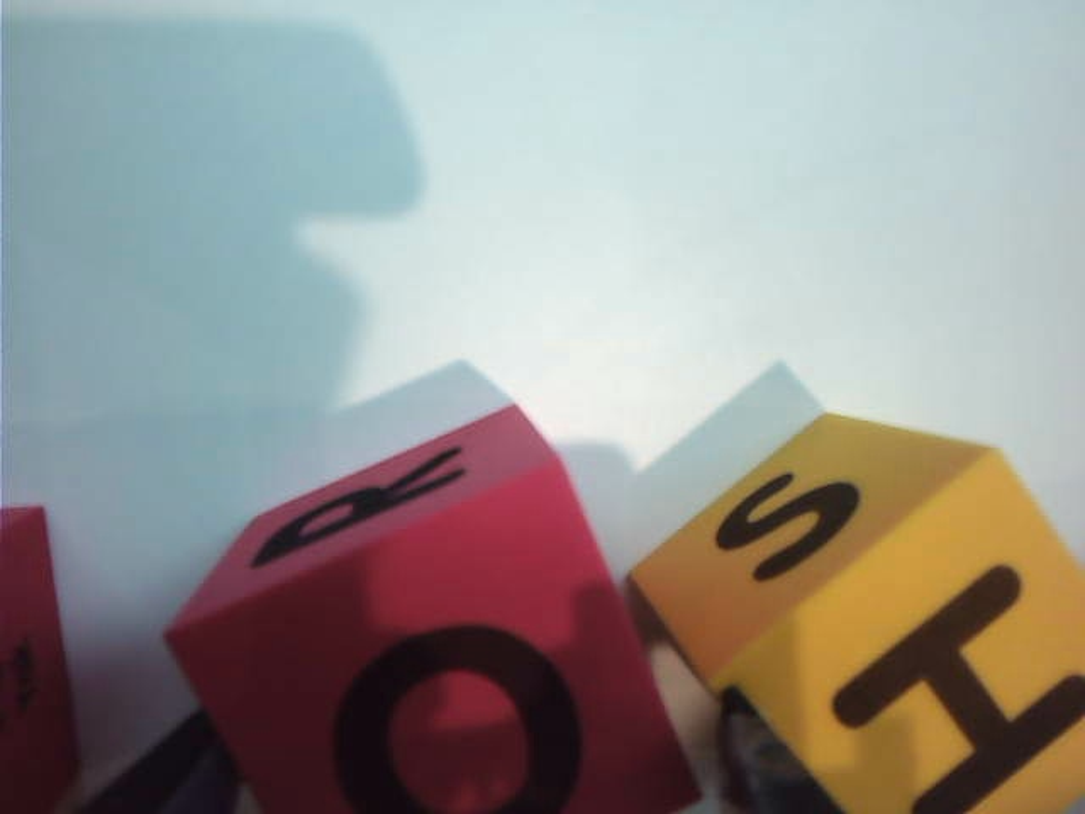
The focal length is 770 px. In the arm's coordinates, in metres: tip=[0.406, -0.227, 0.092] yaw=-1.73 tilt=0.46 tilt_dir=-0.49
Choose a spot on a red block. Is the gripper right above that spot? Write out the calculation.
Red block: at (412, 640)
Where the gripper would land: (481, 717)
Error right in the image ≈ -0.009 m
Error up in the image ≈ 0.011 m
Image right, in the arm's axes = (cos(yaw), sin(yaw)) = (cos(-1.73), sin(-1.73)) = (-0.159, -0.987)
Image up, in the arm's axes = (-sin(yaw), cos(yaw)) = (0.987, -0.159)
Move = error right × image right + error up × image up = -0.009 × (-0.159, -0.987) + 0.011 × (0.987, -0.159) = (0.012, 0.007) m
Goal = tip + move = (0.406, -0.227) + (0.012, 0.007) = (0.418, -0.220) m
Distance to move = √(0.012² + 0.007²) = 0.014 m
Lined up (within 0.02 m)? 0.014 < 0.02, so yes
